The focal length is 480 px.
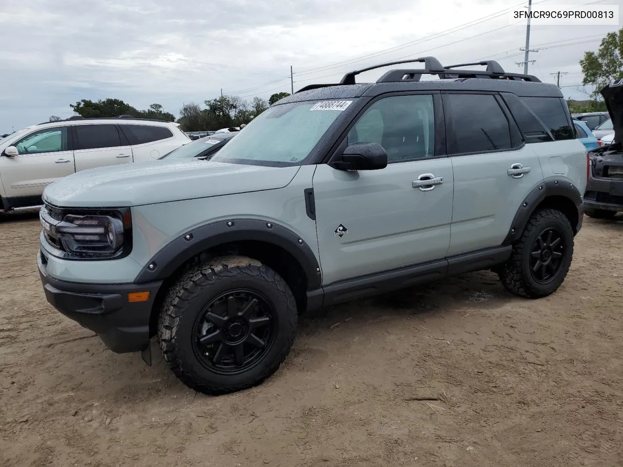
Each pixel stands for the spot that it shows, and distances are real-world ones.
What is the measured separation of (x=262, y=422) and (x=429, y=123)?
93.4 inches

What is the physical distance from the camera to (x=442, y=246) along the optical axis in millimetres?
3623

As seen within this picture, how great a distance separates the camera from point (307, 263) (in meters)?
3.00

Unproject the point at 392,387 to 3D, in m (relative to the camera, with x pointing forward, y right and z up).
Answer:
(2.93, 0.49, -0.94)

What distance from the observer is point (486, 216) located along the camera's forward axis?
380cm

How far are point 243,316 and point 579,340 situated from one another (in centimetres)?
249

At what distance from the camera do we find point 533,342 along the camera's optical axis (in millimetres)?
3504

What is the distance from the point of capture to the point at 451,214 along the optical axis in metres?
3.59

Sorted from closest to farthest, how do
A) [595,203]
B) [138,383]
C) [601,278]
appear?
[138,383] < [601,278] < [595,203]

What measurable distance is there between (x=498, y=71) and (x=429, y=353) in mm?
2584

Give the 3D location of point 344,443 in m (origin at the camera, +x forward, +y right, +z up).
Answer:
(2.42, 0.17, -1.06)

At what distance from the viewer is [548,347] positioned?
11.2 feet

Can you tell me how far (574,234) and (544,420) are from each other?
2.49 m

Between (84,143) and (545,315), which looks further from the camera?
(84,143)

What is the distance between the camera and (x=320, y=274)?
10.1 ft

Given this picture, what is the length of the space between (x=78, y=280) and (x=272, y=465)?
1.36 m

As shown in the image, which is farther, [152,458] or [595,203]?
[595,203]

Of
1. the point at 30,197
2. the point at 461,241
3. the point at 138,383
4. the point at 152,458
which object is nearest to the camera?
the point at 152,458

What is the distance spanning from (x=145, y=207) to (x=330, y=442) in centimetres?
154

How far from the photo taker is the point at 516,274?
414 centimetres

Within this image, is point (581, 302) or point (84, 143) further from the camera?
point (84, 143)

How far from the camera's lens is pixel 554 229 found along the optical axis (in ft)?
14.0

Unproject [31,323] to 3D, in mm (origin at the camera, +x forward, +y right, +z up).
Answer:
(4039, -2343, -757)
